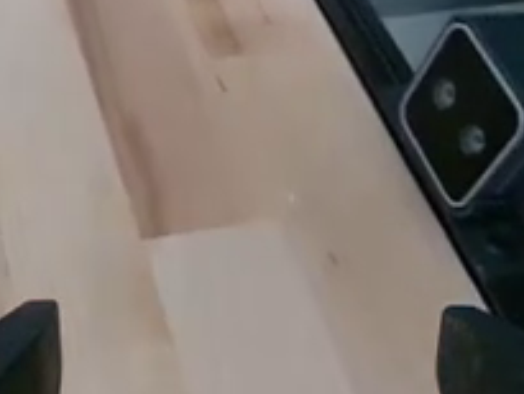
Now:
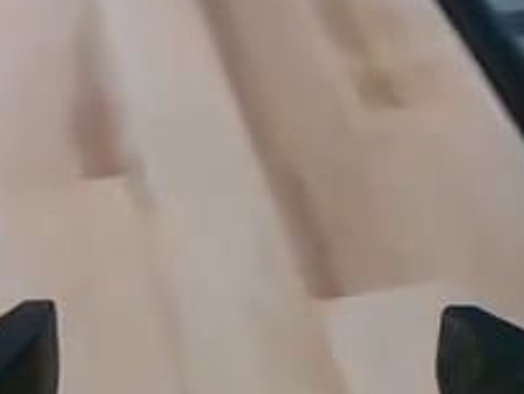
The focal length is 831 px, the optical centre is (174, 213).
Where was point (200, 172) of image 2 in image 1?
[38, 116]
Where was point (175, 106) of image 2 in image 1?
[18, 51]
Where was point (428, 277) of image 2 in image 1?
[255, 217]
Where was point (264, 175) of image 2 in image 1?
[103, 119]
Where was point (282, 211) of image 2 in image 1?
[118, 153]
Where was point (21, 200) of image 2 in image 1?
out of view
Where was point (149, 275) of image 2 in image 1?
out of view
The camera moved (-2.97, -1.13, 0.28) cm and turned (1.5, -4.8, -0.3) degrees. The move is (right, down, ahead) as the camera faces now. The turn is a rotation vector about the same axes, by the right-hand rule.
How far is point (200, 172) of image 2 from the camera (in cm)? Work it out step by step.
Same point in image 1: (38, 116)
Lens distortion: small
Corrected for the turn = (38, 116) rotated by (-1.5, 4.8, 0.3) degrees = (109, 138)
Parallax in x = 109 - 200 = -91 px
Pixels from centre = 109 - 174 = -65 px
Depth = (focal length * move right - pixels from centre * move ahead) / parallax = (831 * (-2.97) - (-65) * 0.28) / (-91) = (-2468.07 - (-18.2)) / (-91) = -2449.87 / (-91) = 26.9 cm
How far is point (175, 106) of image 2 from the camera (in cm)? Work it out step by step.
Same point in image 1: (18, 51)
Lens distortion: small
Corrected for the turn = (18, 51) rotated by (-1.5, 4.8, 0.3) degrees = (90, 75)
Parallax in x = 90 - 175 = -85 px
Pixels from centre = 90 - 174 = -84 px
Depth = (focal length * move right - pixels from centre * move ahead) / parallax = (831 * (-2.97) - (-84) * 0.28) / (-85) = (-2468.07 - (-23.52)) / (-85) = -2444.55 / (-85) = 28.8 cm
